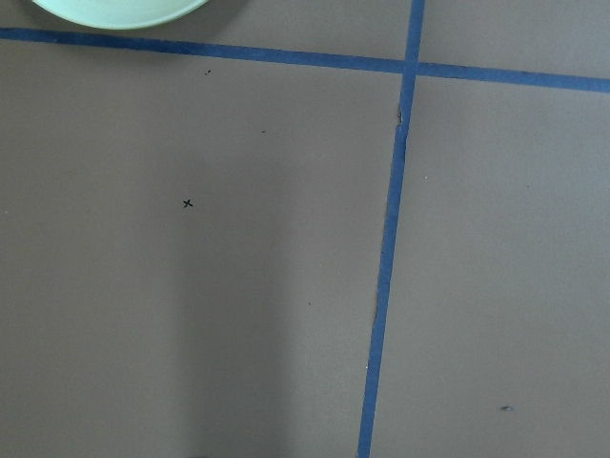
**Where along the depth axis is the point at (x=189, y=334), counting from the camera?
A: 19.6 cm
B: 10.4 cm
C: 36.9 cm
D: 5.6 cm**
C

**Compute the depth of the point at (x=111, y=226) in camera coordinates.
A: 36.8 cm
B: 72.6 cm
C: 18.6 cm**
A

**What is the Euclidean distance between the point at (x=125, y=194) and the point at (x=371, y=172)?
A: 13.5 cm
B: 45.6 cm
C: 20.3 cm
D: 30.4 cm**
C

